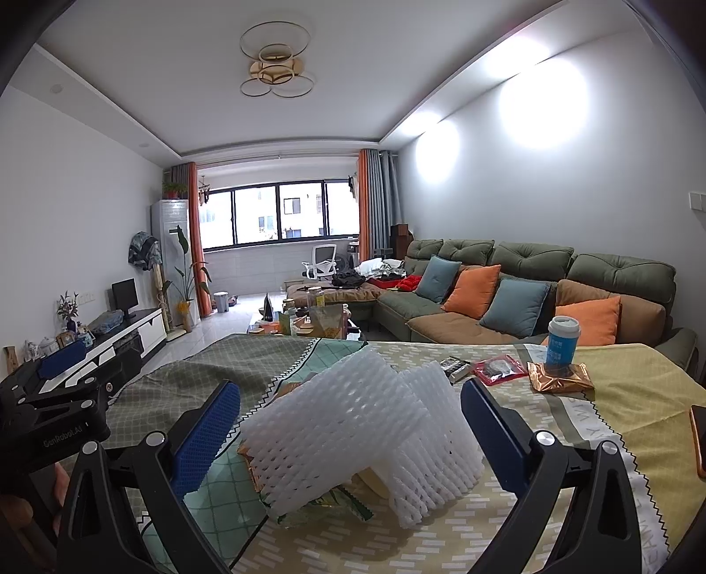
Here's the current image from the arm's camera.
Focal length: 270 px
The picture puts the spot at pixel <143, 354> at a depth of 1.93m.
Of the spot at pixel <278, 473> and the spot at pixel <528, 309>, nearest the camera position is the spot at pixel <278, 473>.
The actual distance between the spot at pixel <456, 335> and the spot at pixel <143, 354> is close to 2.53m.
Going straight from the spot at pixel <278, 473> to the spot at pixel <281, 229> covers 5.18m.
